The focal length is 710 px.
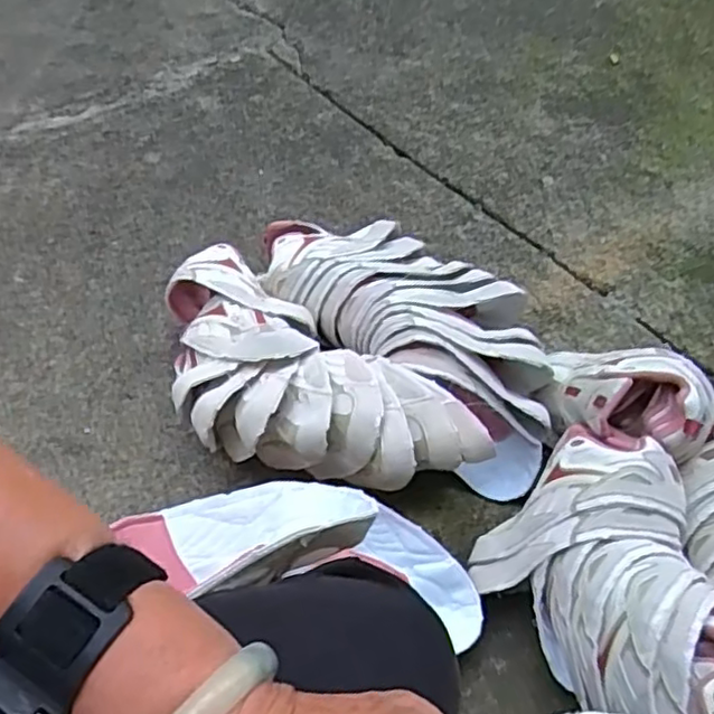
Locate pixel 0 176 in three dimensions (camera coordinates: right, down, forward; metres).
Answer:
(-0.681, -0.345, 1.361)

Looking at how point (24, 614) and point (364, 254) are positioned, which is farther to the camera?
point (364, 254)

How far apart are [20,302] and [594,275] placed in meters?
0.919

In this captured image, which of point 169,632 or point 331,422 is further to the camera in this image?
point 331,422

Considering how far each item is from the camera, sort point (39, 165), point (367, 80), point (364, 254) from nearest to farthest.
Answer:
point (364, 254) → point (39, 165) → point (367, 80)

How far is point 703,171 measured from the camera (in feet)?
4.339

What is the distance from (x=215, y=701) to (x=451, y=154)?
1.265 m

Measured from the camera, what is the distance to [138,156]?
4.546 ft

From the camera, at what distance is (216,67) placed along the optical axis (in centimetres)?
160.8

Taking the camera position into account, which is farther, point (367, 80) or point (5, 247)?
point (367, 80)

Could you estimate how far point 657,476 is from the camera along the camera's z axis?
0.695 metres

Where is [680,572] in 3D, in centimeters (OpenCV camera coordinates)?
(29.0, 19.3, 63.6)

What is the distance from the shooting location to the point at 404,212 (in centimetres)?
125.4

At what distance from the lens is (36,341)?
108.3 cm

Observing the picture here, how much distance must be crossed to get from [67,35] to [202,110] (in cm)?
52.5

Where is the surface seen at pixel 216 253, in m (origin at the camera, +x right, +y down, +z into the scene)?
(-0.195, -0.144, 0.989)

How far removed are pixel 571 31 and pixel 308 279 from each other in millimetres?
1153

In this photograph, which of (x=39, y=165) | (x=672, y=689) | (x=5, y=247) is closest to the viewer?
(x=672, y=689)

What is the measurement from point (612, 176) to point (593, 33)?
0.595 m

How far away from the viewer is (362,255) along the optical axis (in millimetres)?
1002

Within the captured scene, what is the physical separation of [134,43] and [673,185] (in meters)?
1.245

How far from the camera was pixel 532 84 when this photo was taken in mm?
1541

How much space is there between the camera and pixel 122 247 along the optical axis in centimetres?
121.6
